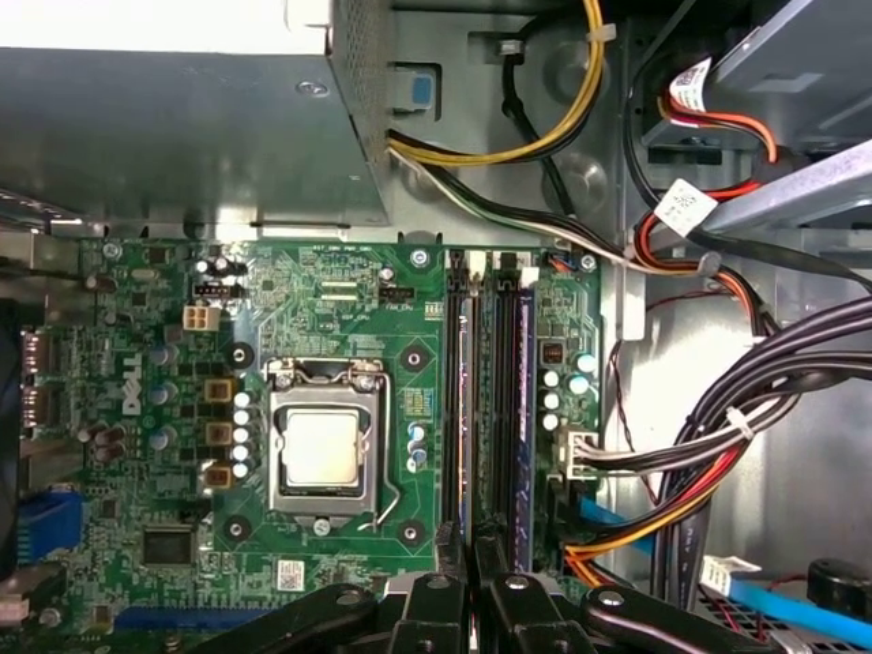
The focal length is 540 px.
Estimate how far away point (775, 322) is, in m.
0.194
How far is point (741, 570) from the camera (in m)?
0.194
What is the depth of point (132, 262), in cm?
23.2
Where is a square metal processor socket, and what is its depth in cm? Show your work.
Pixel: (322, 442)
Endpoints: (320, 409), (320, 485)
Size in pixels = 485 - 409 = 76 px
Actual size ≈ 3.2 cm
Depth = focal length × actual size / size in pixels = 540 × 3.2 / 76 = 22.7 cm
